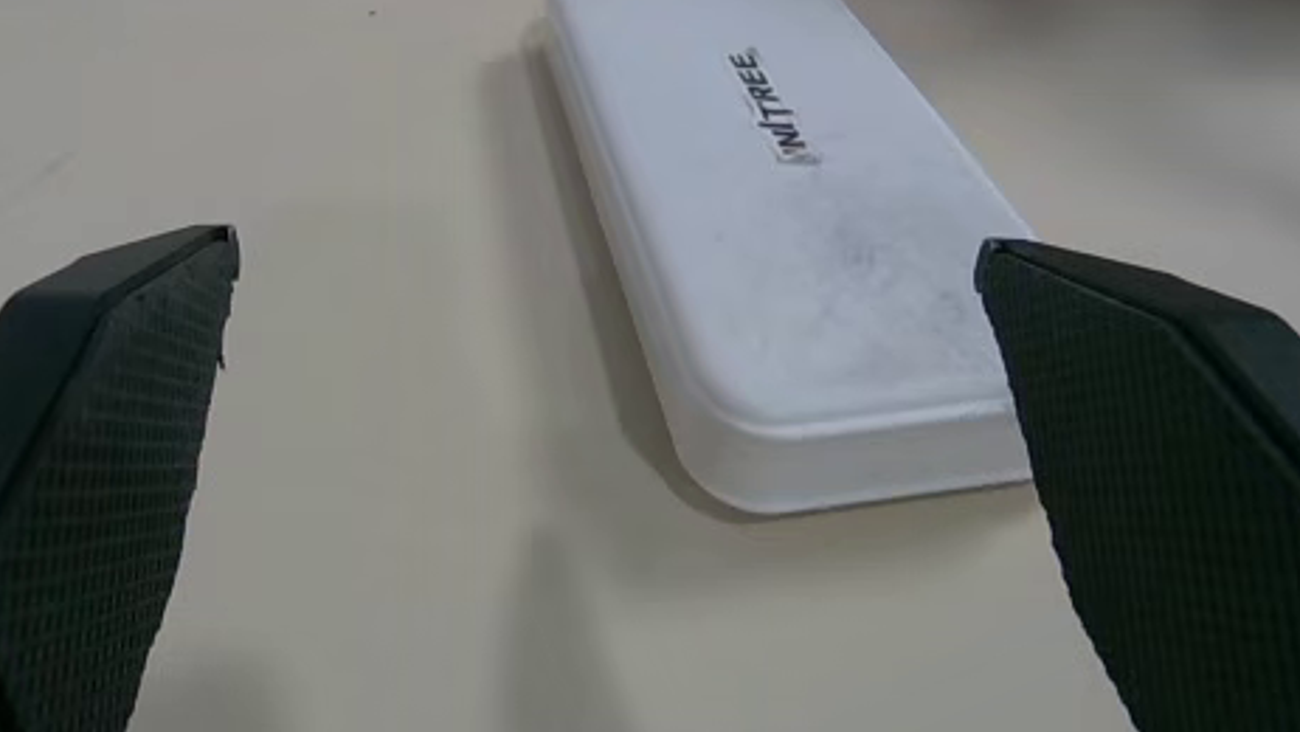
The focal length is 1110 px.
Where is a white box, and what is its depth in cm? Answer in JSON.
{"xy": [803, 198], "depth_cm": 23.0}
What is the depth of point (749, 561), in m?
0.205
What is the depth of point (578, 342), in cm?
24.7
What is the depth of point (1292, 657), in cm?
6.3
